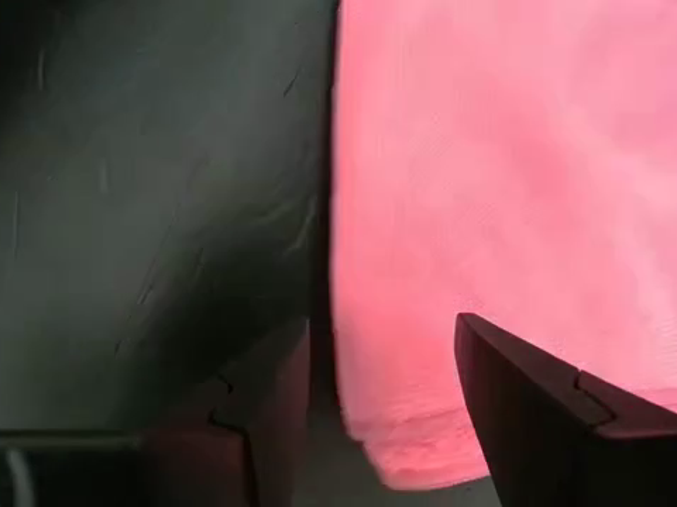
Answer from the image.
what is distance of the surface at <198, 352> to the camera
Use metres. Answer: 0.134 m
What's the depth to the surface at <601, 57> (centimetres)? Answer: 14.7 cm
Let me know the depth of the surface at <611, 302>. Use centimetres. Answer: 14.6 cm
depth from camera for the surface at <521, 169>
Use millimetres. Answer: 140 mm
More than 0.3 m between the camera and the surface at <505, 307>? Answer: no
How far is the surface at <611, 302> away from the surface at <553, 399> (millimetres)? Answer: 99 mm
